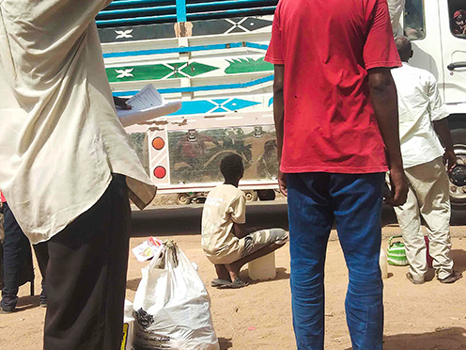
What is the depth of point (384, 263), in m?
4.676
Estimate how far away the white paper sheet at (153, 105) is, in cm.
241.0
